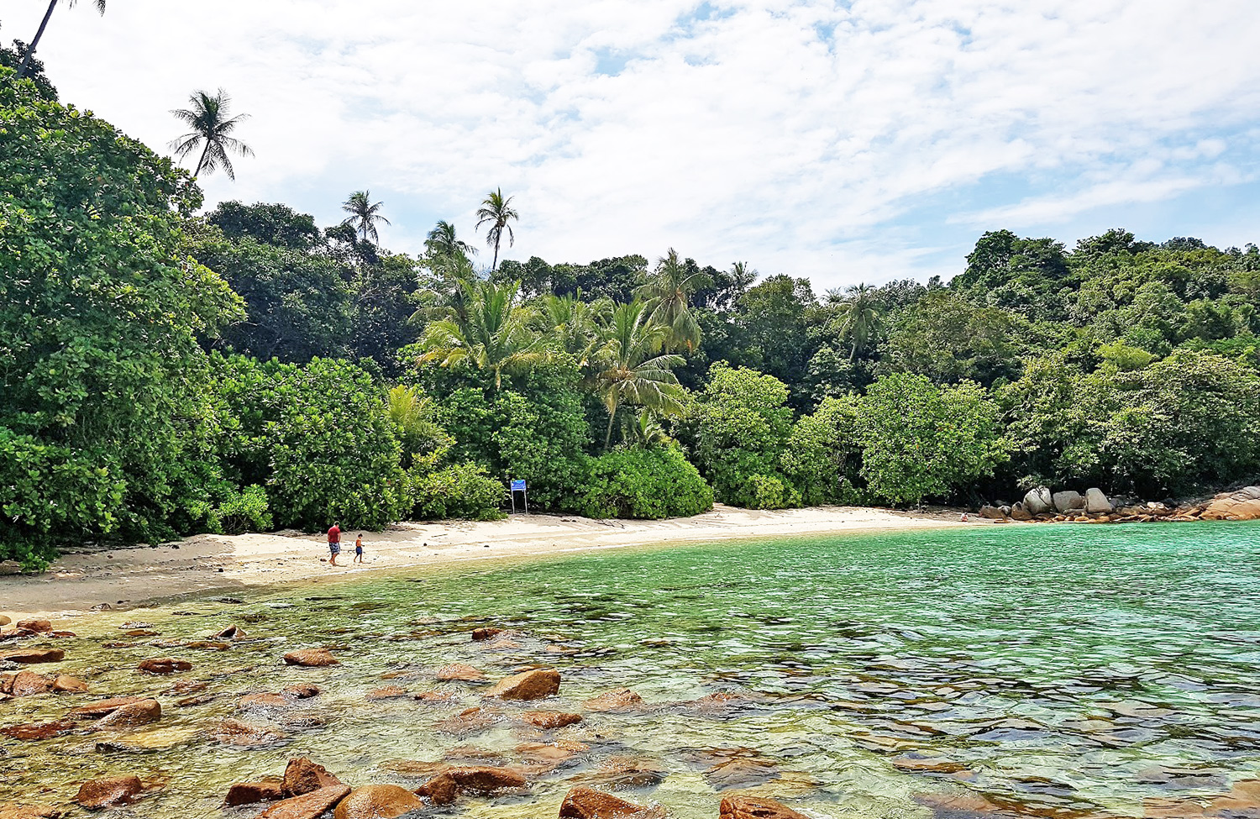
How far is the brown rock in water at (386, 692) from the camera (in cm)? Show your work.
Endpoints: (365, 695), (406, 690)
Real size ~ 37.5 cm
Apparent size = sqrt((406 - 365)**2 + (695 - 690)**2) = 41 px
Focal length ~ 750 px
Depth = focal length * real size / apparent size = 750 * 37.5 / 41 = 686.0 cm
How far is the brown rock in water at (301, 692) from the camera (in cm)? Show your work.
Endpoints: (282, 691), (320, 691)
Real size ~ 34.5 cm
Apparent size = 320 - 282 = 38 px
Depth = focal length * real size / apparent size = 750 * 34.5 / 38 = 680.9 cm
